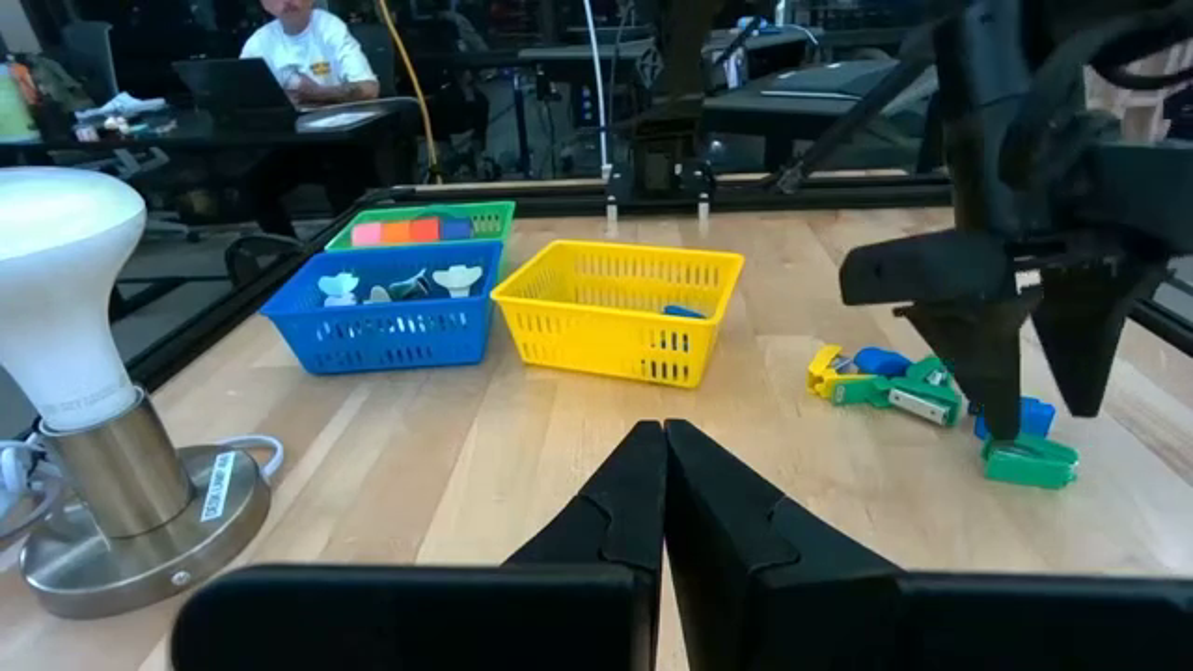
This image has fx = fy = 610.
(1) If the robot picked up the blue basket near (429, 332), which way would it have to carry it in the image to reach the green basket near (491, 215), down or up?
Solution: up
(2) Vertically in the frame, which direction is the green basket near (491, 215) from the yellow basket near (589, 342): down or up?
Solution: up
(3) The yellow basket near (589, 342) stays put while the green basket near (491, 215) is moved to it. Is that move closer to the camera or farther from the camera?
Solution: closer
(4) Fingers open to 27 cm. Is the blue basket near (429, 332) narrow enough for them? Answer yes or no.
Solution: Yes.
